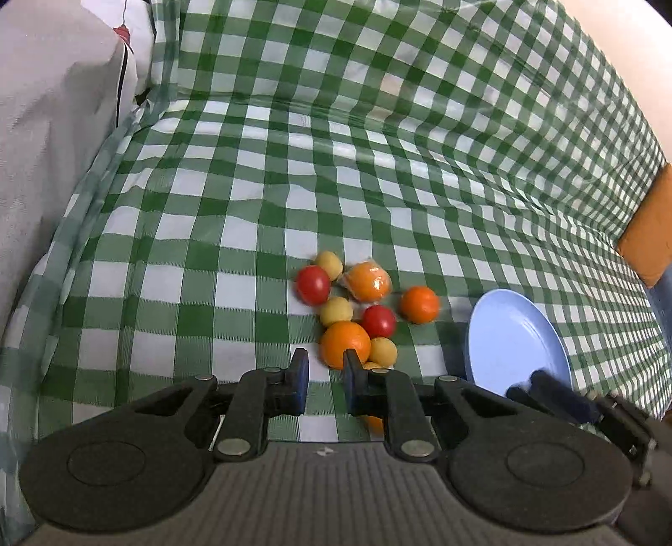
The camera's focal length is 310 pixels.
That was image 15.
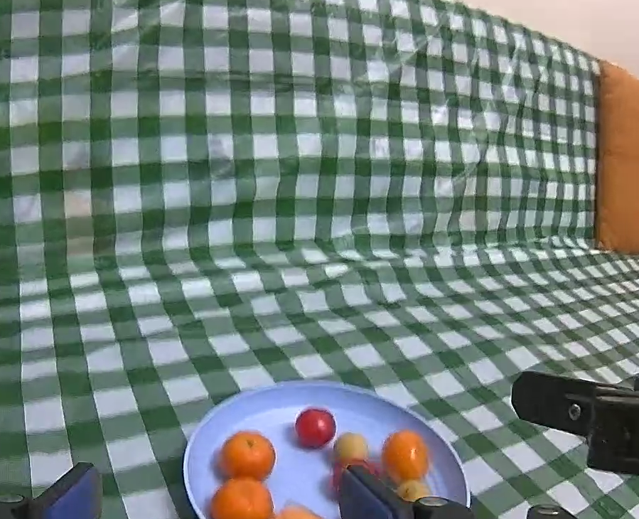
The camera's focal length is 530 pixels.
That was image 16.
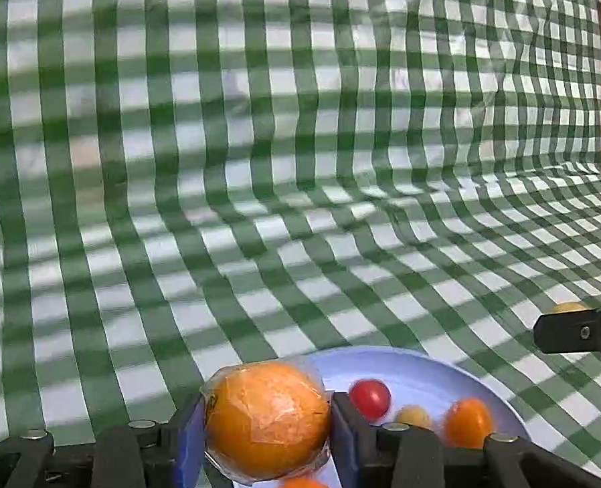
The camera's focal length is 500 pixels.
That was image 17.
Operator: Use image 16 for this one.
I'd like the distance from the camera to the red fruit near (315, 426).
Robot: 38cm
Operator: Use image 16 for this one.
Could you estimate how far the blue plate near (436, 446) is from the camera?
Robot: 38cm
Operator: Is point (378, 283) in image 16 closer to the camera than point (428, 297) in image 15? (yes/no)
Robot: No
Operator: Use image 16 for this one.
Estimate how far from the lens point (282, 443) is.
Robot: 38cm
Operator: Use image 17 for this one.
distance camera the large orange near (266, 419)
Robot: 13cm
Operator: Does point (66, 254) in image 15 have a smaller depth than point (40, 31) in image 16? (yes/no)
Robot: Yes
